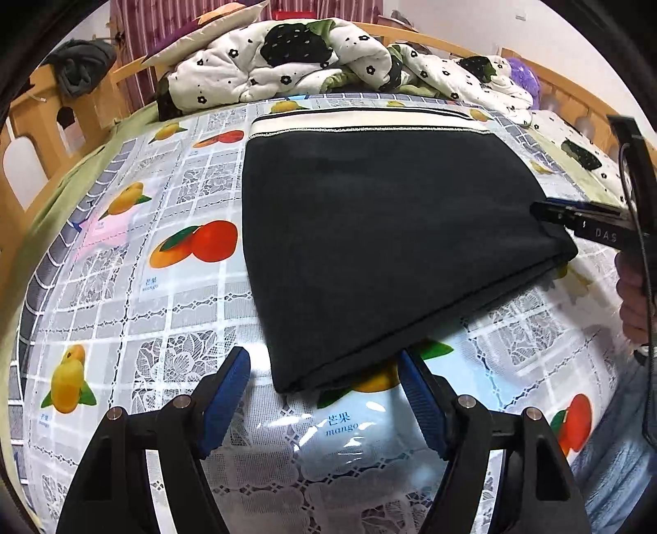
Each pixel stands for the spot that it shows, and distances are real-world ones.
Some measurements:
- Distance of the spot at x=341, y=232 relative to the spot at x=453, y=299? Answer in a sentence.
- Measured point to point, the spot at x=453, y=299 and the spot at x=341, y=232 are 3.0 in apart.
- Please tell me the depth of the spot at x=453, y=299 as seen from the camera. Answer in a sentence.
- The range from the camera to the spot at x=453, y=299 is 4.6 in.
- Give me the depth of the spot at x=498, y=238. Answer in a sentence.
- In camera coordinates, the spot at x=498, y=238 has a depth of 5.8 in.
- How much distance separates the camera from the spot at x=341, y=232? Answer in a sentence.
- As far as I can tell, the spot at x=341, y=232 is 5.9 in from the camera.
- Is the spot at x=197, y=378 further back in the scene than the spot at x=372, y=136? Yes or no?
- No
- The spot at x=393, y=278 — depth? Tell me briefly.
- The spot at x=393, y=278 sits 5.0 in from the camera.
